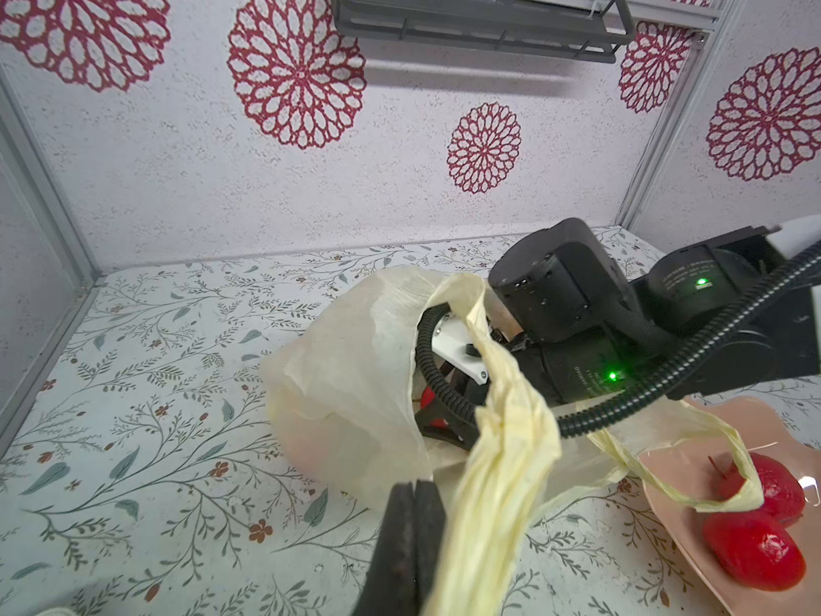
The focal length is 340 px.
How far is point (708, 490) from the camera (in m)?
0.354
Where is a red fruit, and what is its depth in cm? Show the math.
Pixel: (754, 548)
Edges: (724, 569), (784, 529)
Size in the image = sqrt((784 - 724)^2 + (569 - 529)^2) = 72 px
Physical size: about 5.7 cm
Distance from the camera = focal length * physical size / size in the image = 340 * 5.7 / 72 = 26.9 cm
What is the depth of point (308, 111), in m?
0.566
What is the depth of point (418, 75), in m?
0.589
